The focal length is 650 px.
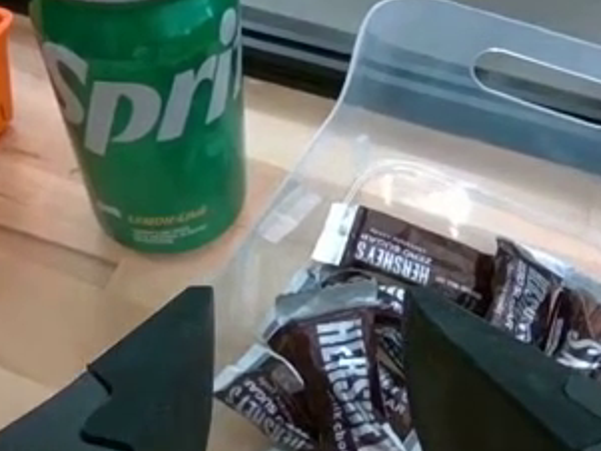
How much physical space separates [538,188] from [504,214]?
0.02 m

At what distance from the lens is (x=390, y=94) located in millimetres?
309

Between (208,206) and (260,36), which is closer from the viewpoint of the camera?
(208,206)

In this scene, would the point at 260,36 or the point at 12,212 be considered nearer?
the point at 12,212

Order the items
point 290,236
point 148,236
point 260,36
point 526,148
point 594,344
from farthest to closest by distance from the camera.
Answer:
point 260,36, point 526,148, point 290,236, point 148,236, point 594,344

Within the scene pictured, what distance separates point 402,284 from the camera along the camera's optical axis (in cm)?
24.7

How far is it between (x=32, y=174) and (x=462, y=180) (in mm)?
195

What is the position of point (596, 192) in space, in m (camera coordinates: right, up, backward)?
(0.130, 0.015, -0.295)

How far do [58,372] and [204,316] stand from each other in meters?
0.17

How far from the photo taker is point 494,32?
9.58 inches

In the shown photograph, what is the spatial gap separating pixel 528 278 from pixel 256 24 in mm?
187

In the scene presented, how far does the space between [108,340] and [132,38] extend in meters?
0.12

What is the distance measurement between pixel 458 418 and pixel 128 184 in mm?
166

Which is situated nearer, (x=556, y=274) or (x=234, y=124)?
(x=234, y=124)

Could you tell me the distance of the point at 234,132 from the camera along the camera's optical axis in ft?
0.77

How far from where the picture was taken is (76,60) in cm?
18.5

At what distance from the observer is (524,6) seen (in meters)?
1.75

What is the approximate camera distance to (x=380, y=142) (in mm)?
309

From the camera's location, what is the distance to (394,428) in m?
0.20

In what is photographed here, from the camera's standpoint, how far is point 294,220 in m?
0.27

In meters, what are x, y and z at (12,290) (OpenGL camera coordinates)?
(-0.115, -0.026, -0.255)

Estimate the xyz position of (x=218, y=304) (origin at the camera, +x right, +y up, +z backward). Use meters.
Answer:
(-0.032, -0.030, -0.252)

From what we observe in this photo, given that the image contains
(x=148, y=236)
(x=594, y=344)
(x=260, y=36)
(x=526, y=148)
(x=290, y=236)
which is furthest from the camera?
(x=260, y=36)
